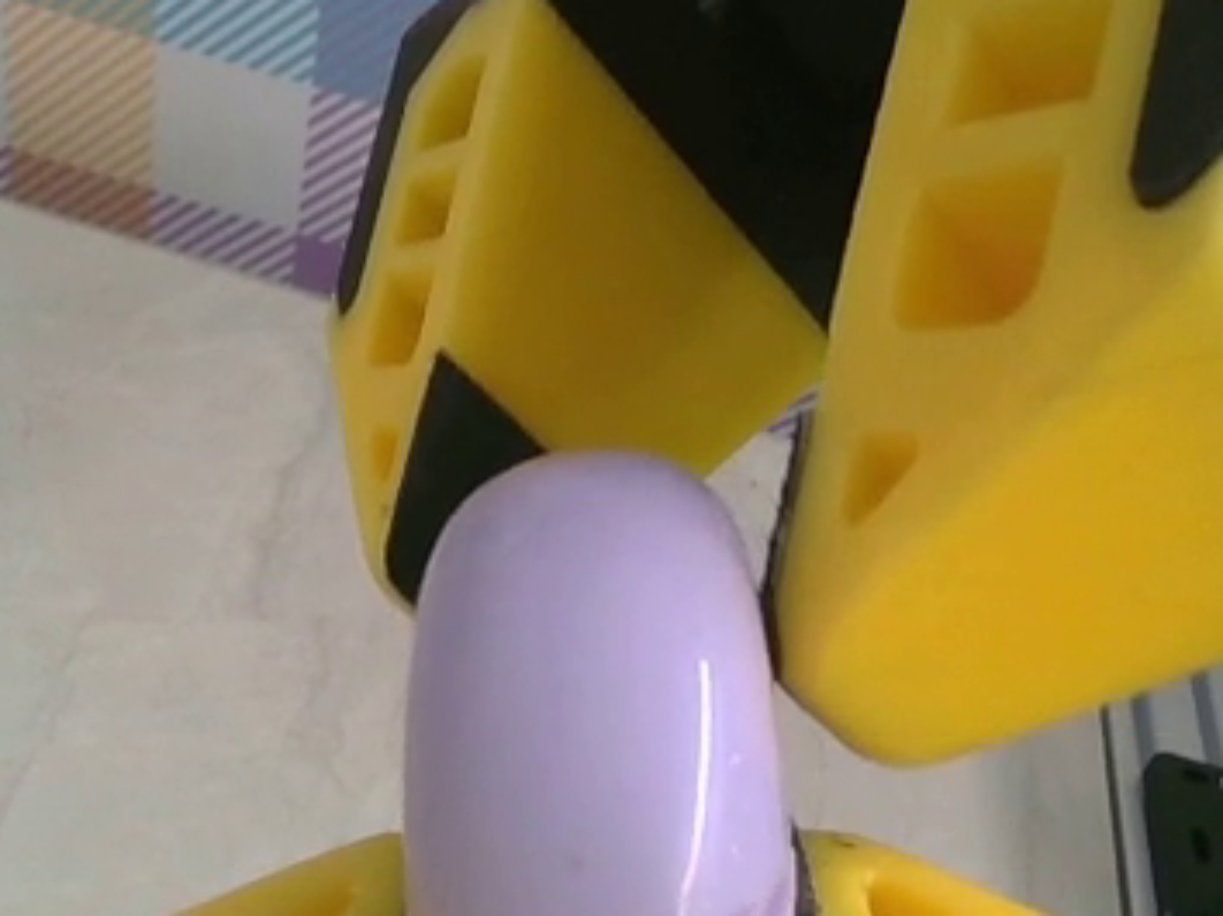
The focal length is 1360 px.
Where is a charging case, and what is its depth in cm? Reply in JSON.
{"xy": [571, 786], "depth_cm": 6.3}
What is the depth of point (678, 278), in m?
0.142
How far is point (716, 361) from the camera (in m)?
0.145
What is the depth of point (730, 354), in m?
0.147
